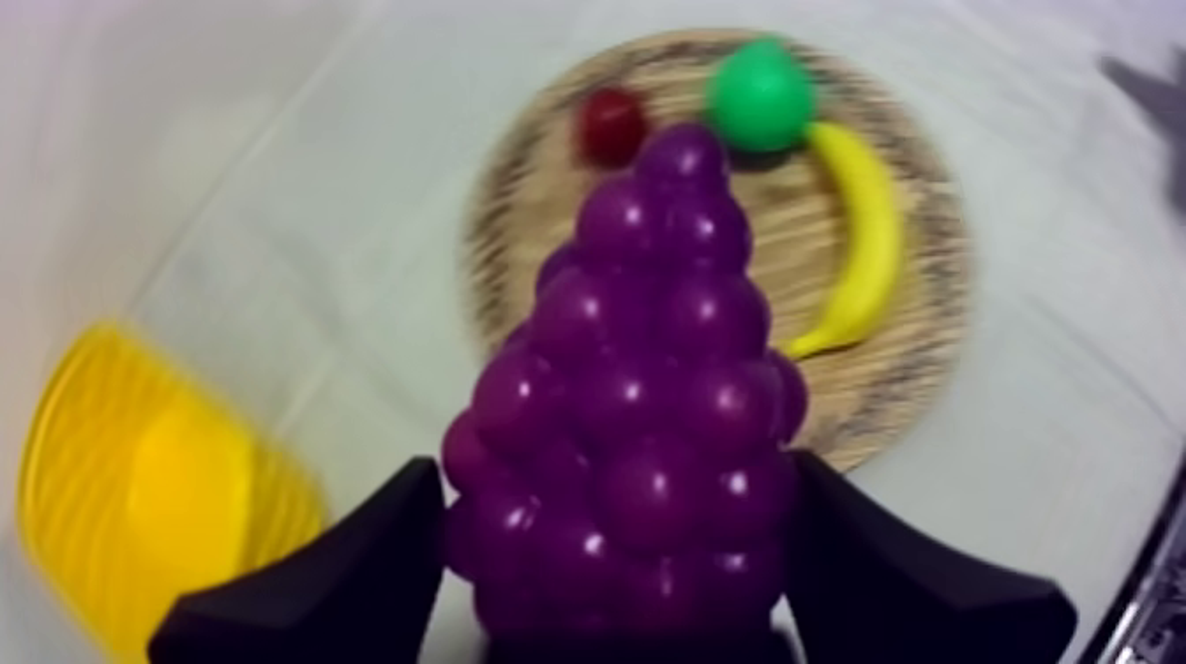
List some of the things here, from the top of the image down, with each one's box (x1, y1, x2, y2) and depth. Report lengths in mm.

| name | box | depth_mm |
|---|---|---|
| round woven placemat | [464, 30, 971, 470] | 376 |
| green toy fruit | [708, 37, 817, 152] | 387 |
| red toy fruit | [575, 87, 648, 168] | 417 |
| yellow banana | [782, 122, 905, 358] | 367 |
| yellow plastic basket | [18, 325, 325, 662] | 463 |

